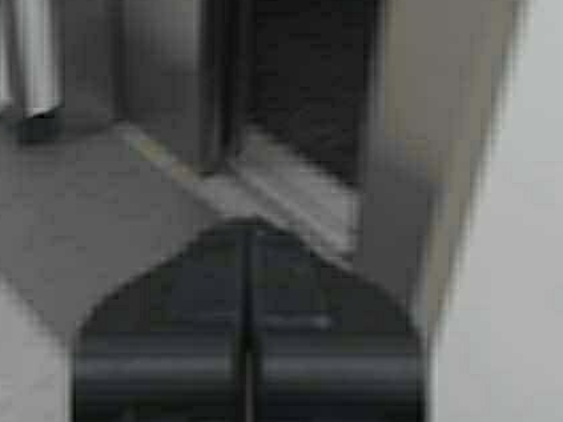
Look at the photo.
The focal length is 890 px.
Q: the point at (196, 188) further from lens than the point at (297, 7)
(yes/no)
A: No
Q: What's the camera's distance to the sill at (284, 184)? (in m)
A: Around 1.71m
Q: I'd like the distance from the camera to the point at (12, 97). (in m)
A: Around 1.63m
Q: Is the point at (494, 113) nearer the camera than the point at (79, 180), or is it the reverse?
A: The point at (494, 113)
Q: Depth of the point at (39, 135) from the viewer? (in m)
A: Around 1.71m
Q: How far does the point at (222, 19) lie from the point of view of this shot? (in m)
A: Around 1.52m
